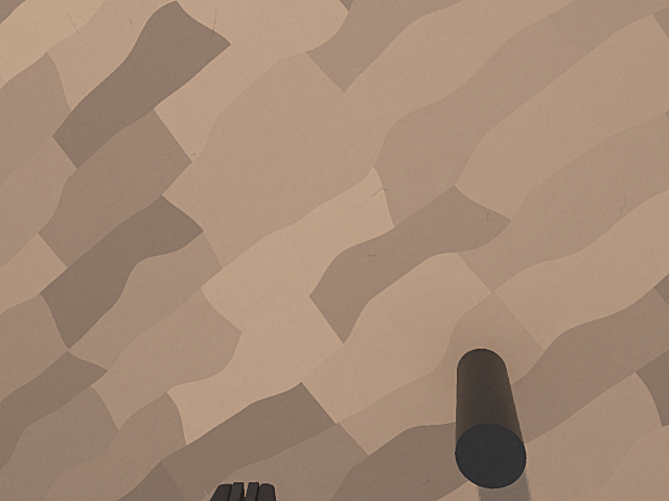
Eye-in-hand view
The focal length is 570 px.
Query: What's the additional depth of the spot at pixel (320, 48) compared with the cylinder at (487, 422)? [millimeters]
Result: Roughly 82 mm.
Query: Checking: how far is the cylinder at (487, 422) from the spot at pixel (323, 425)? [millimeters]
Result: Roughly 128 mm.
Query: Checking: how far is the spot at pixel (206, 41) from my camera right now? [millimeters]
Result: Roughly 295 mm.
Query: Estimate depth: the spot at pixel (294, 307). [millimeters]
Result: Roughly 304 mm.
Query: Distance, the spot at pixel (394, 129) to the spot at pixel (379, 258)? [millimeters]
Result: Roughly 64 mm.
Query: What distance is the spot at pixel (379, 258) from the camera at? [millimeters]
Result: Roughly 291 mm.
